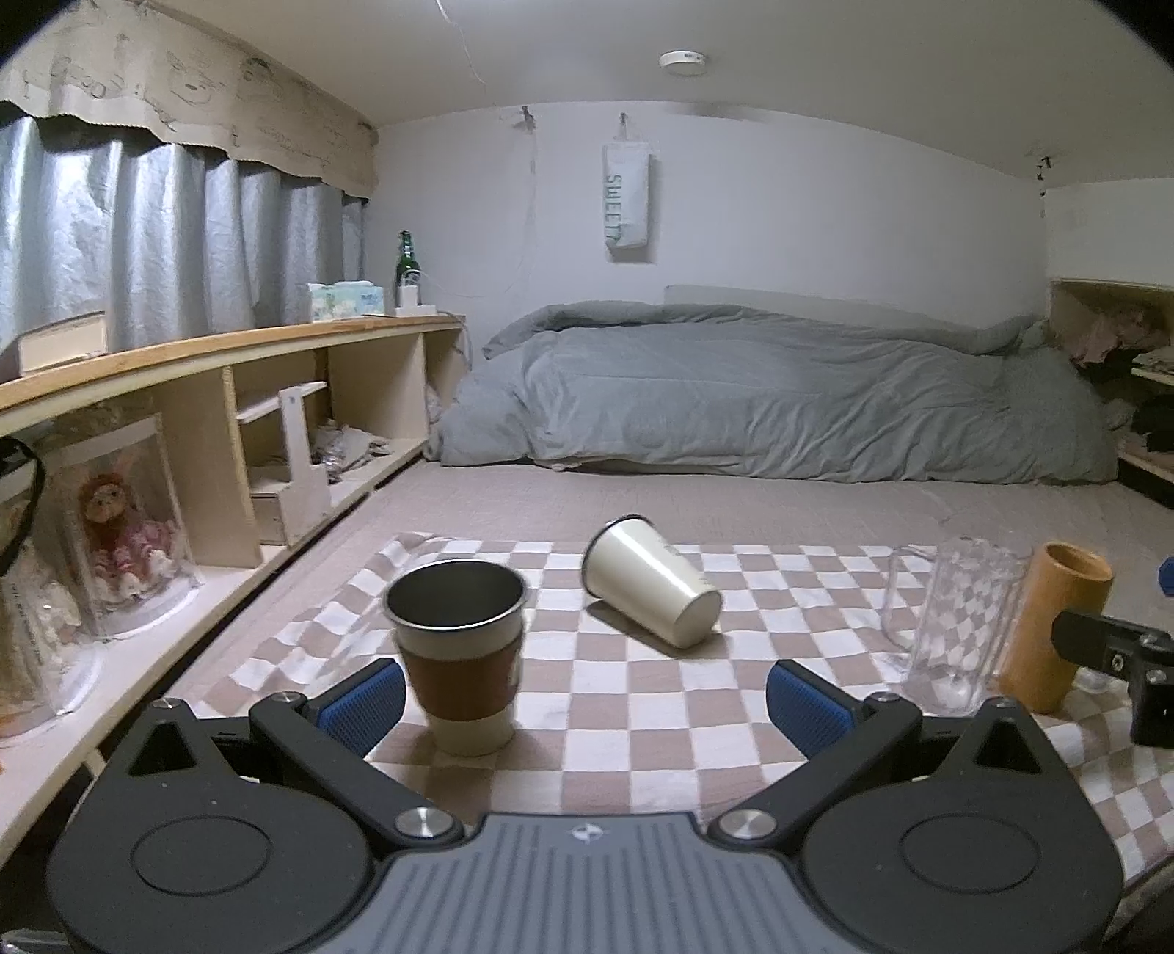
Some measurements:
**Question:** Give the true size of the smooth matt cream cup located at (x=653, y=590) along its longest axis.
**Answer:** around 12.4 centimeters

**Question:** Across, is the smooth matt cream cup located at (x=653, y=590) bigger than 15 centimeters?
**Answer:** no

**Question:** The shiny metal cup located at (x=459, y=660) is how far from the camera?
**Answer:** around 27.5 centimeters

**Question:** Okay, the soft checked cloth located at (x=630, y=705) versus the smooth matt cream cup located at (x=653, y=590): which one's closer to the camera?
**Answer:** the soft checked cloth

**Question:** Give the depth of the wooden cup located at (x=1037, y=660) relative to the camera.
**Answer:** around 29.9 centimeters

